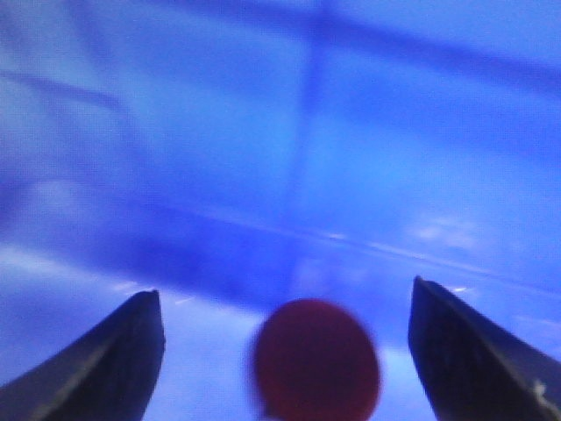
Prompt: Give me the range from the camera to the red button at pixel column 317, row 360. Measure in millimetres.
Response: 122

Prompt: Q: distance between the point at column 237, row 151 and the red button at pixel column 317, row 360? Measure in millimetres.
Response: 82

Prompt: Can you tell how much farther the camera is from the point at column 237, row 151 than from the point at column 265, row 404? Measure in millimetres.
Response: 48

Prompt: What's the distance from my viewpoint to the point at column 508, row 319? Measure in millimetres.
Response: 209

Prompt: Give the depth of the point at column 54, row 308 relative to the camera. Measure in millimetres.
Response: 197

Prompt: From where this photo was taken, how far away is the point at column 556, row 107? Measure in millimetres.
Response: 114

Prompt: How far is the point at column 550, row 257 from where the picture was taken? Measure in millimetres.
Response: 183

